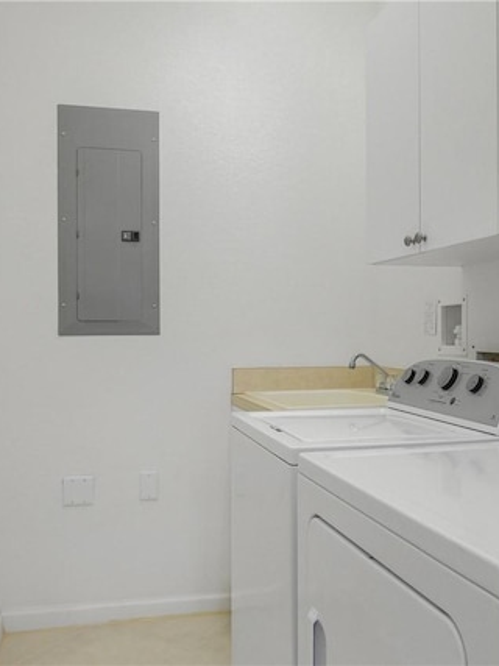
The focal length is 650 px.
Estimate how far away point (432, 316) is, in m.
2.395
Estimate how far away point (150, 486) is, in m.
2.631
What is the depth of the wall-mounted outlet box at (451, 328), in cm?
222.7
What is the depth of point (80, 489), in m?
2.564
